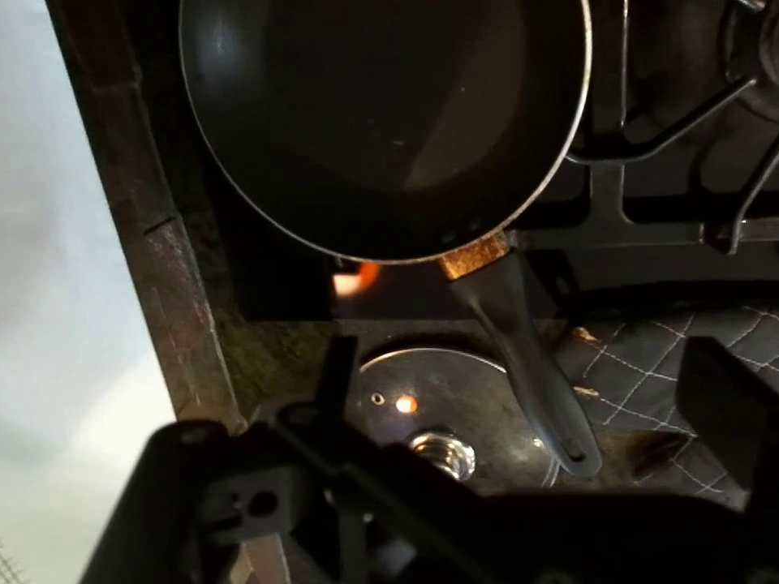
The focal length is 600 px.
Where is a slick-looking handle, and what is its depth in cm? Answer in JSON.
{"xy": [532, 366], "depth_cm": 32.5}
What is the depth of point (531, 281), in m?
0.42
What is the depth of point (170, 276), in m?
0.45
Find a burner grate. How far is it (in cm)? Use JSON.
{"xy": [659, 235], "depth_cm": 35.9}
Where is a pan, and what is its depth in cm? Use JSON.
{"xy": [392, 121], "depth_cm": 34.0}
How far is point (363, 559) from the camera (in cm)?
10.0
